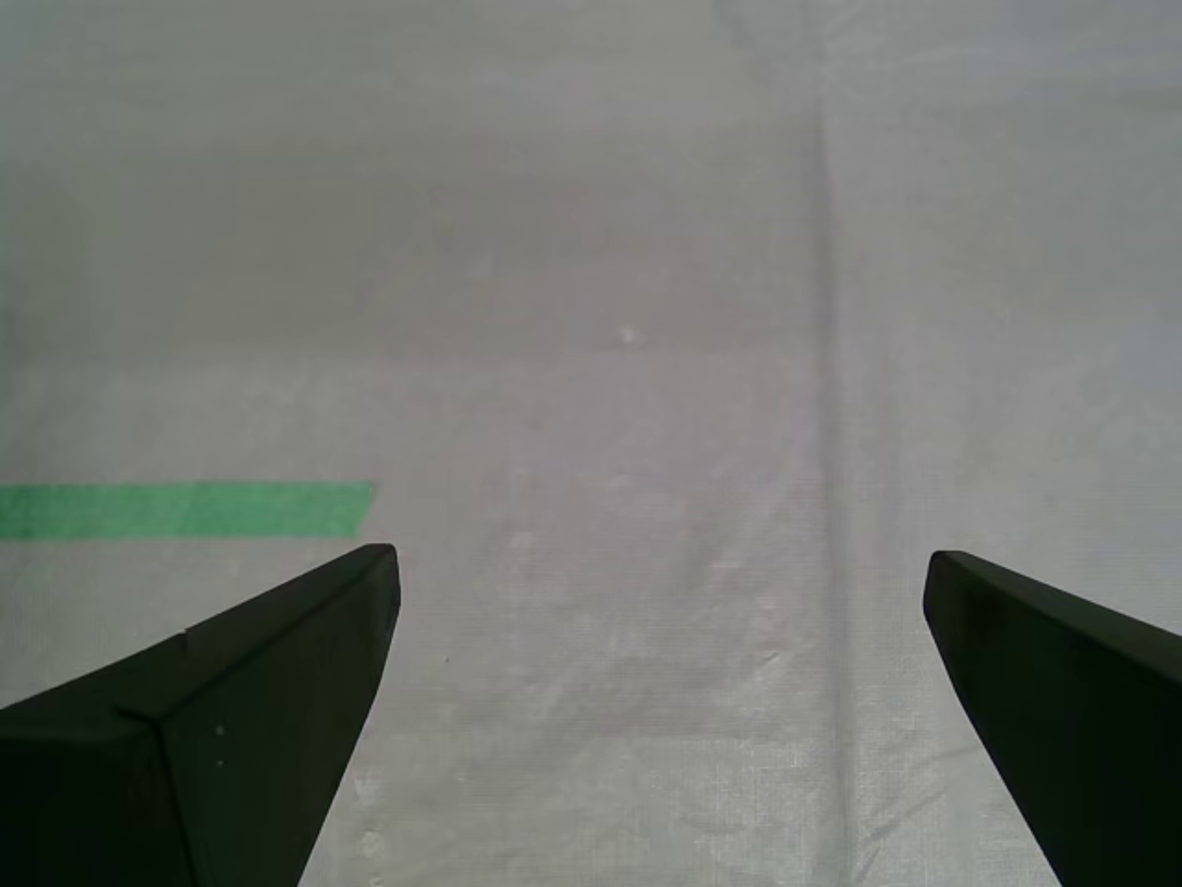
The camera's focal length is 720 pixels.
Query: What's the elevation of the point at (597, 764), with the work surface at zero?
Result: 0.0 centimetres
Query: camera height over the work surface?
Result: 25.1 centimetres
